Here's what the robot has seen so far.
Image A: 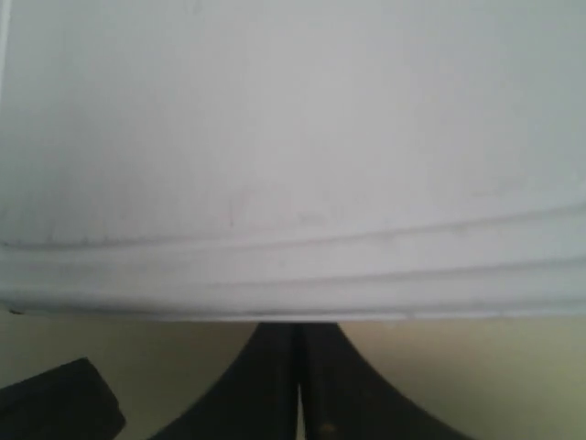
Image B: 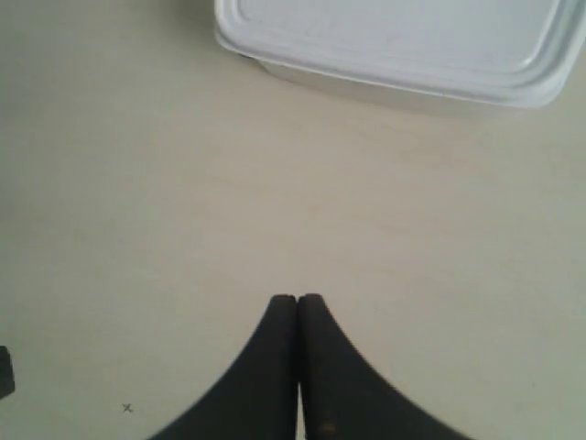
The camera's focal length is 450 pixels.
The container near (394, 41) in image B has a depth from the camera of 23 cm.
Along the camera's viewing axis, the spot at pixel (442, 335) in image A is 14 cm out.
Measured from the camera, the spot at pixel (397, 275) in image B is 29 cm away.
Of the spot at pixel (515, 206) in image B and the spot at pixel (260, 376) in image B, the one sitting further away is the spot at pixel (515, 206) in image B.
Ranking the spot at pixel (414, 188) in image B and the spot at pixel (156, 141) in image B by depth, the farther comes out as the spot at pixel (156, 141) in image B.
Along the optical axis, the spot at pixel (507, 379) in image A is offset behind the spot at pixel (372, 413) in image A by 6 cm.
